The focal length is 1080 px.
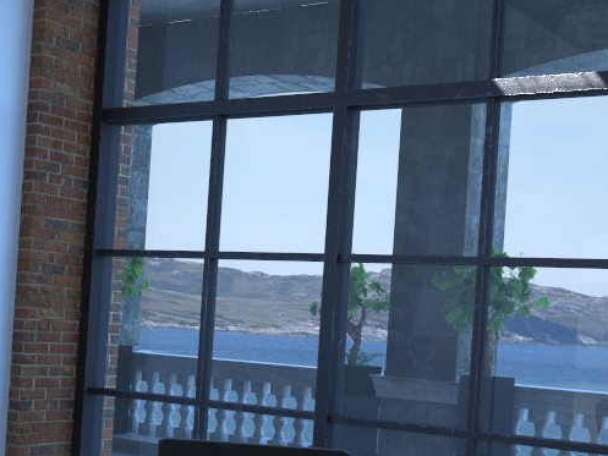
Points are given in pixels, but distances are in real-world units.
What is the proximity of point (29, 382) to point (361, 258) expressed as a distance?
216 cm

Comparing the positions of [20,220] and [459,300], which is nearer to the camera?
[459,300]

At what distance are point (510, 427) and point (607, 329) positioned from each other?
26.0 inches

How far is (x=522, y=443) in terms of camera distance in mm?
4881

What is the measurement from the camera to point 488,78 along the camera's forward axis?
5213mm

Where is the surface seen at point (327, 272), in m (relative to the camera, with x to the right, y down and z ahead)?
(0.12, 0.23, 5.63)

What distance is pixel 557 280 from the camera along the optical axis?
4.92m

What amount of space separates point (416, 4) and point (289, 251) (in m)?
1.44

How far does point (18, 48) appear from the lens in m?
6.47

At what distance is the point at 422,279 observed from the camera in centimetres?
535

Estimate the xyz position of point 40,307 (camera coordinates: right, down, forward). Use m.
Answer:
(-1.51, 0.47, 6.42)

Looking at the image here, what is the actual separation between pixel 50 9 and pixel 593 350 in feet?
12.2

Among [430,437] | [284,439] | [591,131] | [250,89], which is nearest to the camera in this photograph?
[591,131]

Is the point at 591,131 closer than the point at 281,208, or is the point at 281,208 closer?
the point at 591,131

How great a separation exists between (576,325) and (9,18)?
3.66 metres

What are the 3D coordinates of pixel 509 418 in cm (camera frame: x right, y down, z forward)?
(96, 89, 498)

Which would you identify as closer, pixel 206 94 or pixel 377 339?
pixel 377 339

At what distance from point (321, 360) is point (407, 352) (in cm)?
49

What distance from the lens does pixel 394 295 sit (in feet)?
17.9

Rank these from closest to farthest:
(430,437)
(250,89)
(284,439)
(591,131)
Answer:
(591,131) → (430,437) → (284,439) → (250,89)

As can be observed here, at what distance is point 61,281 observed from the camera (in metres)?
6.55

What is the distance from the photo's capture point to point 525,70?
5.15 metres

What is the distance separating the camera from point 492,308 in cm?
510
